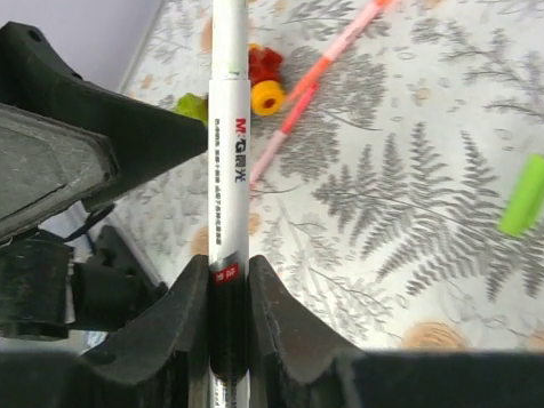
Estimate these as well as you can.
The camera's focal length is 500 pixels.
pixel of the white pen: (x=229, y=120)
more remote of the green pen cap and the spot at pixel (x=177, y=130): The green pen cap
